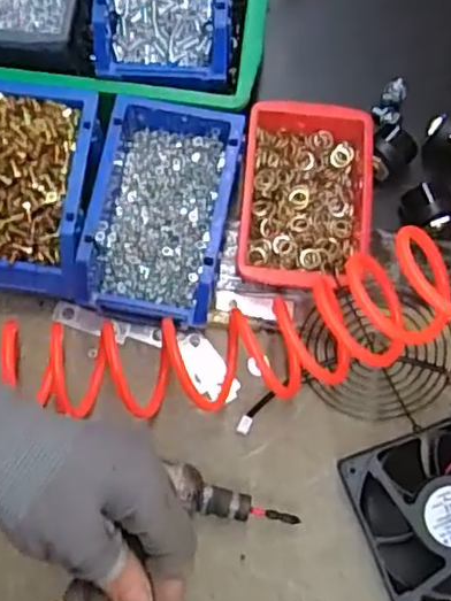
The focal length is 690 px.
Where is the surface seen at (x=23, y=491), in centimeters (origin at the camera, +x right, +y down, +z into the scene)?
(-8.7, 8.2, 29.9)

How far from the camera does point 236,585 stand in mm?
519

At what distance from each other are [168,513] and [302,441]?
23.6cm

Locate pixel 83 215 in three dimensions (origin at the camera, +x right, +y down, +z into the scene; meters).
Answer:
(-0.104, -0.063, 0.498)

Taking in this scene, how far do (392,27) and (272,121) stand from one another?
6.73 inches

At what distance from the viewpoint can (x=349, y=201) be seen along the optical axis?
0.546 m

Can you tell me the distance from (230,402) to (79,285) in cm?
14.8

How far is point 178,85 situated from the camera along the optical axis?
20.40 inches

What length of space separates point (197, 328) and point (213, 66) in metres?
0.203

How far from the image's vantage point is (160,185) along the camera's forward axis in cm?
53.7

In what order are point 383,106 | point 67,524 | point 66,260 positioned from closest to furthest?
point 67,524 < point 66,260 < point 383,106

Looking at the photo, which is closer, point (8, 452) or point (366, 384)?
point (8, 452)

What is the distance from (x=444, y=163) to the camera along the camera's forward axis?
567mm

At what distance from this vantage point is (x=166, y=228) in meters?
0.533

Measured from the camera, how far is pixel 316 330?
1.762 feet

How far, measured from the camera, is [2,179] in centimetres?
49.9

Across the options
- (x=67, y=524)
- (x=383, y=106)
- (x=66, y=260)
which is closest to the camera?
(x=67, y=524)

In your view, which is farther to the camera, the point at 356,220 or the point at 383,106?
the point at 383,106

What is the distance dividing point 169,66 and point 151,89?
0.073 feet

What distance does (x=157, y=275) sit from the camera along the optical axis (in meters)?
0.529

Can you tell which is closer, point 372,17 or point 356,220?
point 356,220

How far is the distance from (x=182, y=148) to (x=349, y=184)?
0.137 m

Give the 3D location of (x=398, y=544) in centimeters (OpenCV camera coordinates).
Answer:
(12.3, 17.4, 50.3)
